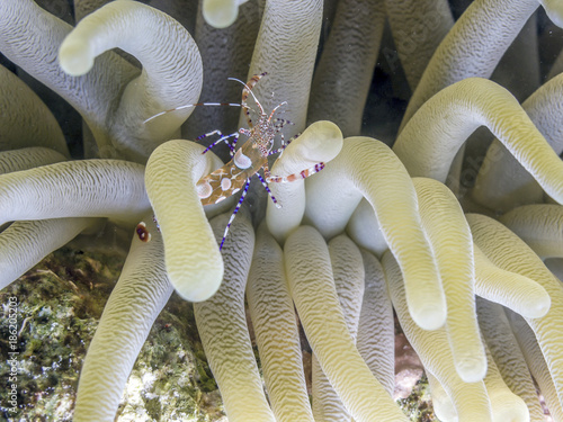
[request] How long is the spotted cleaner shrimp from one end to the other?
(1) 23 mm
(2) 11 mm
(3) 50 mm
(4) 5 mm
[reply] 1
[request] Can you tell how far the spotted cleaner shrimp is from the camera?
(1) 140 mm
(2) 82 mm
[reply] 2
